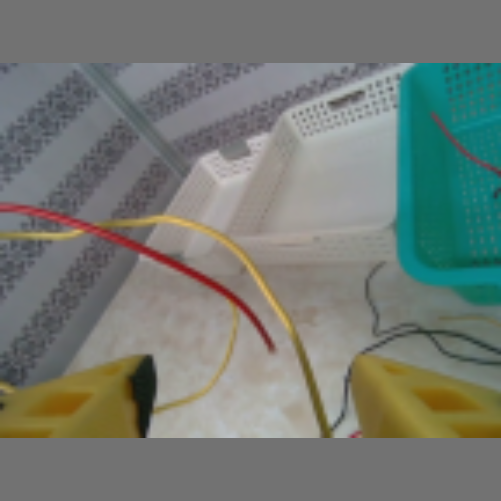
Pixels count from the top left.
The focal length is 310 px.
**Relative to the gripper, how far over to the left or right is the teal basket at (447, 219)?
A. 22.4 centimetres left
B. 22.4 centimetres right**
B. 22.4 centimetres right

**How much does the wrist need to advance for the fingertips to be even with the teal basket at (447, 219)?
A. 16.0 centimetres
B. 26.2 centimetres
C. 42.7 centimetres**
B. 26.2 centimetres

